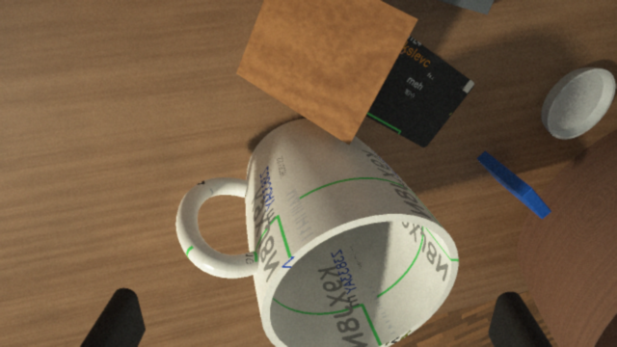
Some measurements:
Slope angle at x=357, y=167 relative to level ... 88°
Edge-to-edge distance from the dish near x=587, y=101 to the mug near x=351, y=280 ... 14 centimetres
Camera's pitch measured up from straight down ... 36°
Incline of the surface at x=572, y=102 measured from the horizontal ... 0°
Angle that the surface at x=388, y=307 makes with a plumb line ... 1°
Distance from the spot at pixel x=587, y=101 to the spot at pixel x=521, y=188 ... 10 centimetres
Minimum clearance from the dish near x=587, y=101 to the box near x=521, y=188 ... 4 centimetres
